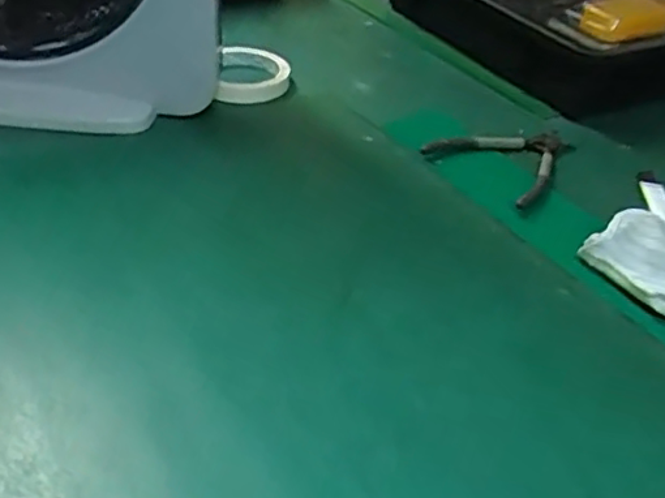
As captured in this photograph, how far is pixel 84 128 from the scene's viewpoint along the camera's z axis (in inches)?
24.68

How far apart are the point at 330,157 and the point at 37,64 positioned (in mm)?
269

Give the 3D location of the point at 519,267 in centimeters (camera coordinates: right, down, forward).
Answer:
(13.7, 1.4, 53.2)

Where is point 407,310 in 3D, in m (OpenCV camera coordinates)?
(0.051, 0.042, 0.489)

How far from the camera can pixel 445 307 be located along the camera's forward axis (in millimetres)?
491

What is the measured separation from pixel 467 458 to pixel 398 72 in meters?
0.479

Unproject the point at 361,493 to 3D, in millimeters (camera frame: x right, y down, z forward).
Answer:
(15, 127, 375)

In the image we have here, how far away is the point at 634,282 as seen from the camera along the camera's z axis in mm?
509

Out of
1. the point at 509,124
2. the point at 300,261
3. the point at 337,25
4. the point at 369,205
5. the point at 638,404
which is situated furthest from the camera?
the point at 337,25

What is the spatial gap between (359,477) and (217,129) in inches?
15.37

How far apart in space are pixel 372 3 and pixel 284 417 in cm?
65.0

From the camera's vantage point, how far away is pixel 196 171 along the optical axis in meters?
0.609

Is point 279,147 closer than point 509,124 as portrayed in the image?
Yes

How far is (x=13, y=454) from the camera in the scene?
14.60 inches

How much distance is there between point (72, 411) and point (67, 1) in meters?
0.395

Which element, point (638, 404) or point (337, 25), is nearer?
point (638, 404)

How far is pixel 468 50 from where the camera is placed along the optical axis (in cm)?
86.5

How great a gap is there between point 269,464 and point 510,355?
0.172 m

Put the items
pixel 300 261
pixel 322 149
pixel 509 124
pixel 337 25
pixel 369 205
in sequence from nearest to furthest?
1. pixel 300 261
2. pixel 369 205
3. pixel 322 149
4. pixel 509 124
5. pixel 337 25

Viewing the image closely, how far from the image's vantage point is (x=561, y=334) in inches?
18.73

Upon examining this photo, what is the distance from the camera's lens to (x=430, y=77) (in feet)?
2.525

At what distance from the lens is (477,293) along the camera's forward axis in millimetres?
502

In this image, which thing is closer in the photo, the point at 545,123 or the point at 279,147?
the point at 279,147
